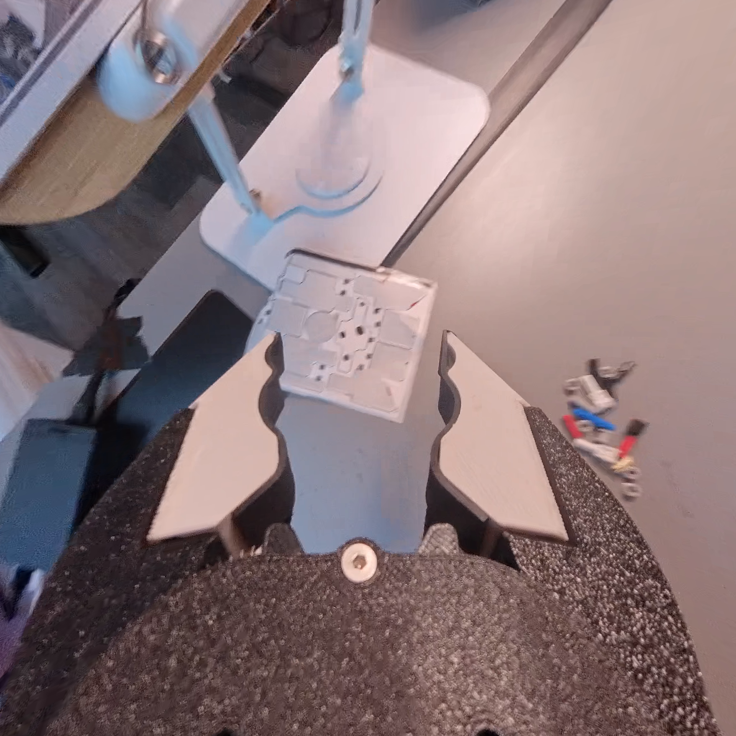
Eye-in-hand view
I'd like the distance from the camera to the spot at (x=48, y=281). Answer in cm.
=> Depth: 120.1cm.
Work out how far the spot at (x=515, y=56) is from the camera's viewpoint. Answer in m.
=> Estimated at 0.251m.
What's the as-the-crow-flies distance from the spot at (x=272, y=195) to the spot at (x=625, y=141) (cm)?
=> I get 27.1cm.
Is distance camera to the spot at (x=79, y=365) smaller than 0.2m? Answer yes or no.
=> no
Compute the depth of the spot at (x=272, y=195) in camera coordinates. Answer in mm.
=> Somewhere near 261mm.
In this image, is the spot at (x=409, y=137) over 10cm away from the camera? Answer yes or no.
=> yes
